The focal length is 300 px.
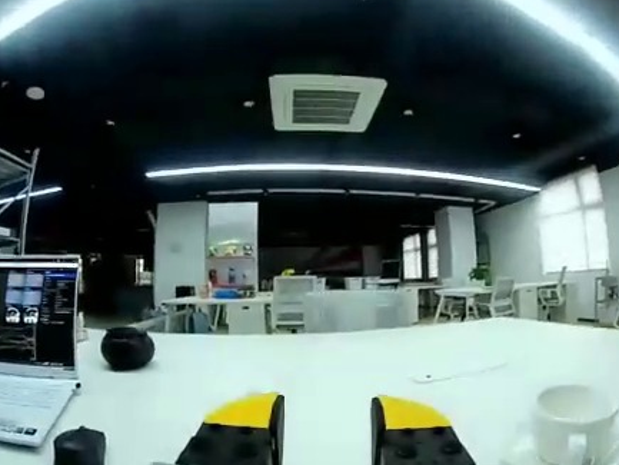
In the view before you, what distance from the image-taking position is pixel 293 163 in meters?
4.028

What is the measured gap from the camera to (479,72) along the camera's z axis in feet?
6.689

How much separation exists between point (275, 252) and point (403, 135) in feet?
9.876

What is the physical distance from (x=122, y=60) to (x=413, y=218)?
546.4cm

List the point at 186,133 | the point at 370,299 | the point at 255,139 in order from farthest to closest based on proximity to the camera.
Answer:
1. the point at 255,139
2. the point at 186,133
3. the point at 370,299

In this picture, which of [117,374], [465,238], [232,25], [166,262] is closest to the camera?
[117,374]

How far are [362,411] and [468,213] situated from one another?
635.1 cm

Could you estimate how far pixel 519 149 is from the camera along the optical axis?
127.87 inches

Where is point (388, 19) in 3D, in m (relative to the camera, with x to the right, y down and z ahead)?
(0.513, -1.474, 1.642)

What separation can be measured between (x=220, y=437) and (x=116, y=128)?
3546mm

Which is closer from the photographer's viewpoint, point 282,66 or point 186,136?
point 282,66

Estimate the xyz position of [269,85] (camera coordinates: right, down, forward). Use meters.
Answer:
(-0.354, -1.293, 2.411)

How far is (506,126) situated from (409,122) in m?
1.205

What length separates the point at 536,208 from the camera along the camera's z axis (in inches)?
179.78

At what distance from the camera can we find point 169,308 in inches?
144.82

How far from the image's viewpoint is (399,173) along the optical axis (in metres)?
4.399

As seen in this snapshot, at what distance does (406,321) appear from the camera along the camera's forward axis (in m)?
1.164

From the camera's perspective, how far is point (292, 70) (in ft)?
7.320

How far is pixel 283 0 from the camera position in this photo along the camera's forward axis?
1521 millimetres

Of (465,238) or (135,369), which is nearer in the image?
(135,369)

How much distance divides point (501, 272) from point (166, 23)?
682.0 centimetres

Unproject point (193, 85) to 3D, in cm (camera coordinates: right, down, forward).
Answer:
(-100.9, -130.1, 228.1)

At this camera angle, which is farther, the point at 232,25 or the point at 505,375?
the point at 232,25
